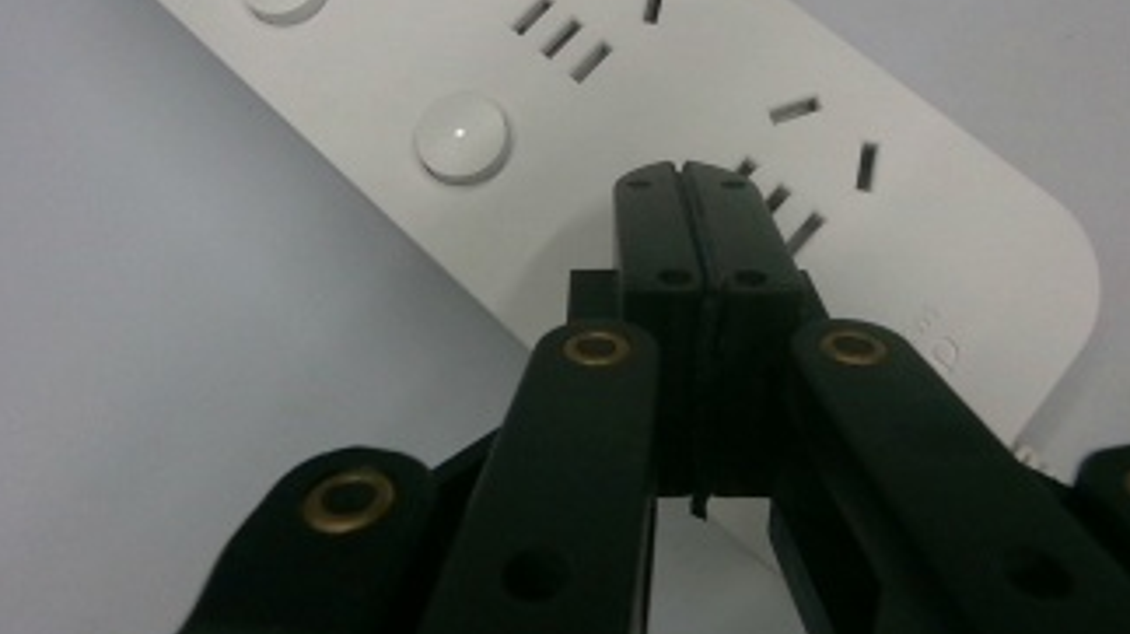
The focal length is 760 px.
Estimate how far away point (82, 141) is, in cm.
15.6
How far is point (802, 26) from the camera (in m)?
0.12
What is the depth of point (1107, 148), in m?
0.14
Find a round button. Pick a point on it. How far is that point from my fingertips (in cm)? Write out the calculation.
Where the fingertips would meet: at (694, 280), depth: about 11.2 cm
Round button: at (463, 138), depth: about 11.5 cm
Forward = object depth - fingertip depth = 11.5 - 11.2 = 0.3 cm
Right of the fingertips: about -3.4 cm
Down from the fingertips: about -2.1 cm
Distance = sqrt(forward^2 + right^2 + down^2) = sqrt(0.3^2 + (-3.4)^2 + (-2.1)^2) = 4.0 cm
